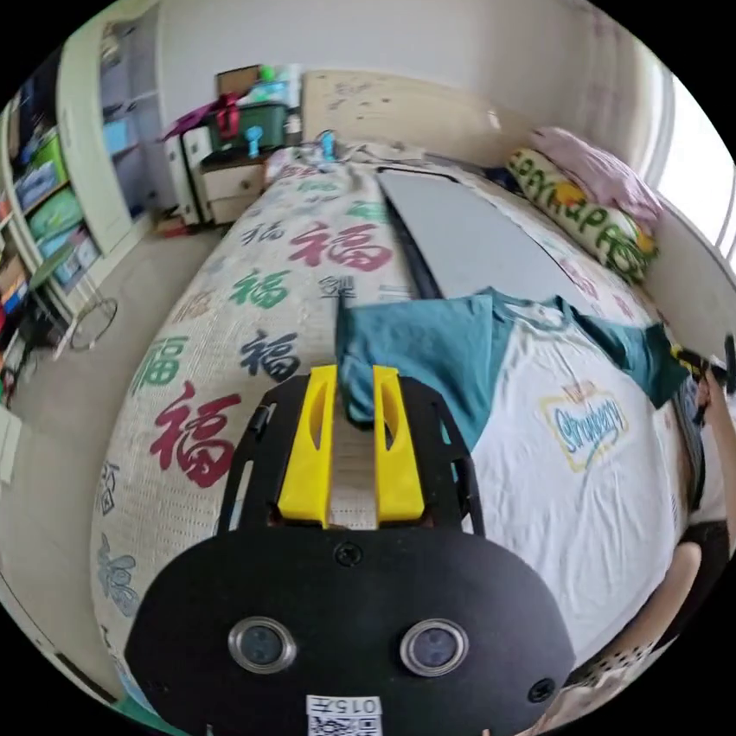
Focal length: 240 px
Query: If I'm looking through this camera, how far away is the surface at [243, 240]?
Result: About 0.769 metres
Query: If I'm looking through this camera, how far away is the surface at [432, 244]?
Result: About 0.797 metres
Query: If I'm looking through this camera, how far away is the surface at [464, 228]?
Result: About 0.937 metres
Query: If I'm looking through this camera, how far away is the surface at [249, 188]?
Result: About 1.726 metres
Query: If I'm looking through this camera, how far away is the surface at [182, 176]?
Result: About 1.576 metres
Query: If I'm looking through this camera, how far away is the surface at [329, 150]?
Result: About 1.597 metres
